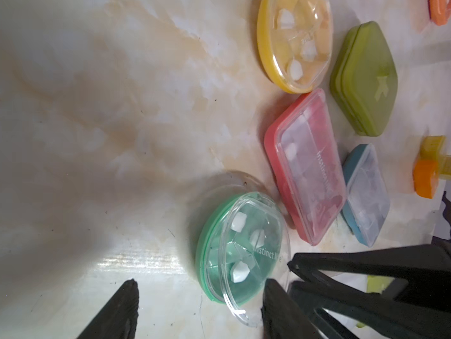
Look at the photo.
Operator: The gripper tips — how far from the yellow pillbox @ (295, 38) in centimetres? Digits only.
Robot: 16.6
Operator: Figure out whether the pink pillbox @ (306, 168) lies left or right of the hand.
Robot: right
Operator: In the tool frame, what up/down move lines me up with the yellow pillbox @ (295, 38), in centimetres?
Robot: up: 10.0
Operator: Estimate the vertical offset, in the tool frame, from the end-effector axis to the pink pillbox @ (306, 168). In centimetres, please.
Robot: up: 2.0
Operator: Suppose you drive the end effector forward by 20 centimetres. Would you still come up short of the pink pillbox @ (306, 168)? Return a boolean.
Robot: false
